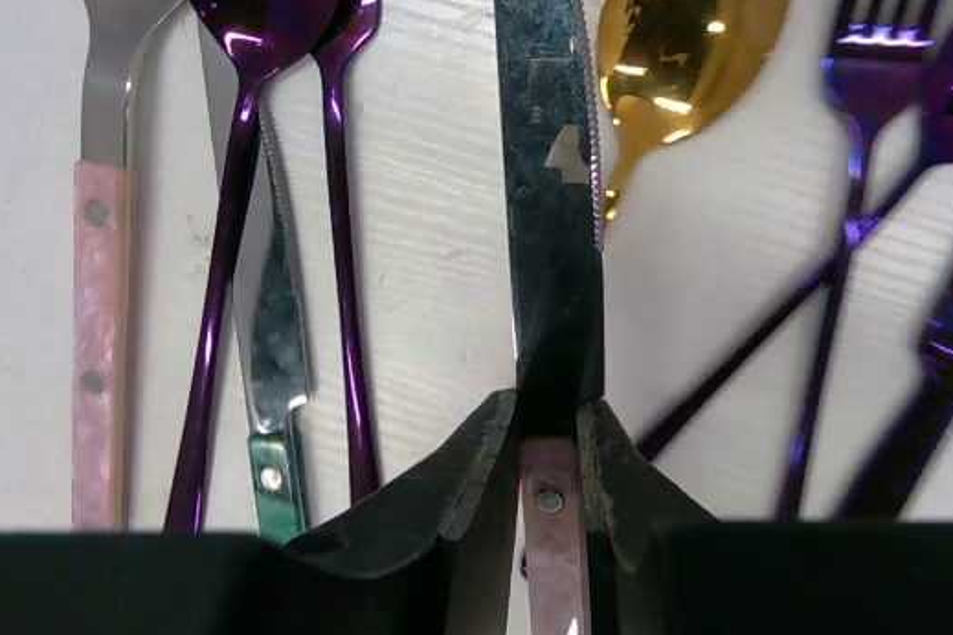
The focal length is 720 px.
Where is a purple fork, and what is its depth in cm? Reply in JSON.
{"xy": [874, 59], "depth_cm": 16.4}
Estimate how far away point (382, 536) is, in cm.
7.5
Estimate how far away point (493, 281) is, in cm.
18.6
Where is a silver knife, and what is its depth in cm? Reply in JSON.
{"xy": [267, 309], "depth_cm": 18.8}
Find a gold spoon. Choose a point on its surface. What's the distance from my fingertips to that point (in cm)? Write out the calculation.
Where the fingertips would meet: at (550, 410), depth ≈ 14.9 cm
Gold spoon: at (696, 6), depth ≈ 14.8 cm
Forward = object depth - fingertip depth = 14.8 - 14.9 = -0.1 cm
Right of the fingertips ≈ 3.0 cm
Down from the fingertips ≈ -8.4 cm
Straight-line distance = sqrt(forward^2 + right^2 + down^2) = sqrt((-0.1)^2 + 3.0^2 + (-8.4)^2) = 8.9 cm
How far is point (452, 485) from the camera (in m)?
0.094
